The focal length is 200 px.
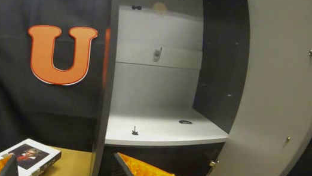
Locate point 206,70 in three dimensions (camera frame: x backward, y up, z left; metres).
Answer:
(-0.659, 0.064, -0.182)

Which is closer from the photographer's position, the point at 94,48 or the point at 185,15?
the point at 185,15

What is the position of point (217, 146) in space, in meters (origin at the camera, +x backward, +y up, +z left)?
(-0.513, -0.181, -0.191)

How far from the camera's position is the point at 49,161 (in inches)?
20.50

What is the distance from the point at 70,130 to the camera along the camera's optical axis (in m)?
0.783

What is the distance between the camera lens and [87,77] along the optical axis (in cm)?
75.3

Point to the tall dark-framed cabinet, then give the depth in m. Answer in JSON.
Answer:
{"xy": [109, 55], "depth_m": 0.332}

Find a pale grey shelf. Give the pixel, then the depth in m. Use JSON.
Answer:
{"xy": [162, 132], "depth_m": 0.477}

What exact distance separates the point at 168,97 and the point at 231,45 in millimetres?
300

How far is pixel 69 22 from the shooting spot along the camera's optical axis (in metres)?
0.701

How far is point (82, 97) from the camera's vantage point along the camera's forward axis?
0.762 meters

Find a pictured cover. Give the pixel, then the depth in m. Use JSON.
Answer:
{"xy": [26, 159], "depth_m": 0.473}

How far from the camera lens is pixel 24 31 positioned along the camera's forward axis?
25.34 inches

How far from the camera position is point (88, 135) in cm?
80.4

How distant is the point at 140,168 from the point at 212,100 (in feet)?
1.712

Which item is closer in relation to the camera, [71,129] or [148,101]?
[148,101]

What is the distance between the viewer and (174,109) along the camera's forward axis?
2.212 feet

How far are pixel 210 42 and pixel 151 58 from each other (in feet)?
0.722

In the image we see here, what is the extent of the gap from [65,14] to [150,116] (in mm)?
584

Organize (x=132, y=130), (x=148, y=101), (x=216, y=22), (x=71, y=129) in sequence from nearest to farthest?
(x=132, y=130)
(x=216, y=22)
(x=148, y=101)
(x=71, y=129)
